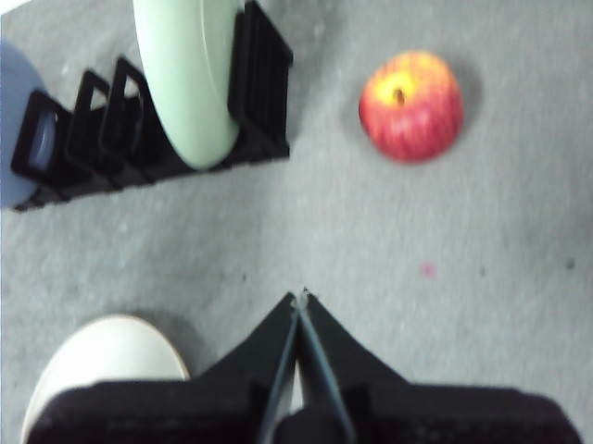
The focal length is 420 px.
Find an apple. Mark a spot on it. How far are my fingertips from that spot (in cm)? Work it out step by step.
Where the fingertips would meet: at (303, 301), depth ≈ 13.4 cm
Apple: at (410, 106), depth ≈ 28.7 cm
Forward = object depth - fingertip depth = 28.7 - 13.4 = 15.3 cm
Right of the fingertips ≈ 7.3 cm
Down from the fingertips ≈ -10.4 cm
Total distance = √(forward² + right² + down²) = √(15.3² + 7.3² + (-10.4)²) = 19.9 cm
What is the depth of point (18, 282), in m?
0.512
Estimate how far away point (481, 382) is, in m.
0.276
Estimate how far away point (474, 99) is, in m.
0.337
